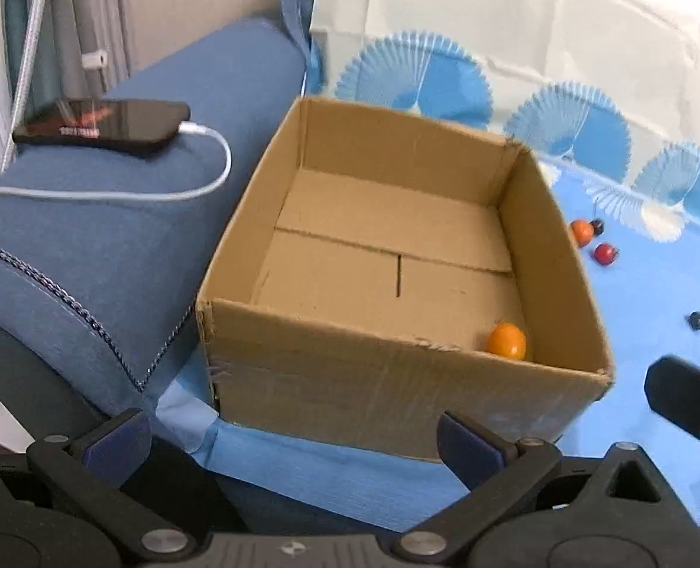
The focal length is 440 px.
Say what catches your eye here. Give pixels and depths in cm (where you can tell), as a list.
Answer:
- blue sofa armrest (73, 266): 23.2 cm
- white charging cable (168, 196)
- phone (102, 126): 30.7 cm
- open cardboard box (386, 379): 26.9 cm

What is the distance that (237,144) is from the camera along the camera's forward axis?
15.92 inches

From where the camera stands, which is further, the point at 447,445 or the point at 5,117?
the point at 5,117

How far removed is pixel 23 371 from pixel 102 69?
0.687 meters

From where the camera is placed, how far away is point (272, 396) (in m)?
0.294

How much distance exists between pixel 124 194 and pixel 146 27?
86.4 centimetres

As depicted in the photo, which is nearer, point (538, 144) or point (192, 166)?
point (192, 166)

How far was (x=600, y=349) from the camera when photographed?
27.4cm

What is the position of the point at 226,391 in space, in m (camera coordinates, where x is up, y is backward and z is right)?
(-0.077, -0.298, -0.087)

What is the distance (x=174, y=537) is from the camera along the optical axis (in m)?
0.056

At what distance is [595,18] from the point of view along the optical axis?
1.869 feet

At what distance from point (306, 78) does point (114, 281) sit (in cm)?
56.0

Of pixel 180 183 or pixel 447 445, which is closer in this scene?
pixel 447 445

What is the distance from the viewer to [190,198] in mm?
295

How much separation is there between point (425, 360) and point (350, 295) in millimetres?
168

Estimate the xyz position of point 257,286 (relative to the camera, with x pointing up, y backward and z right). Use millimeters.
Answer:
(-2, -395, -84)

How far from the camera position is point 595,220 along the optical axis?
60.1cm

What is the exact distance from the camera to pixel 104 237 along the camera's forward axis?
257 mm
